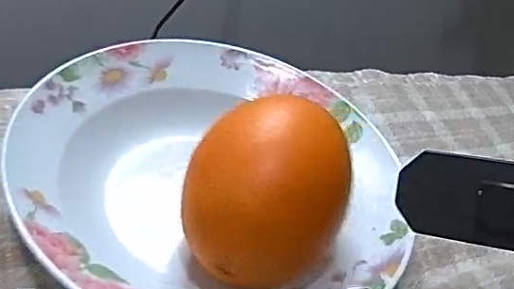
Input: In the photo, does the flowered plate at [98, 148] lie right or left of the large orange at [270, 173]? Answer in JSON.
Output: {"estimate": "left"}
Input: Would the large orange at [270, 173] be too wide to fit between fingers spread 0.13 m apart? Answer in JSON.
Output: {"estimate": false}
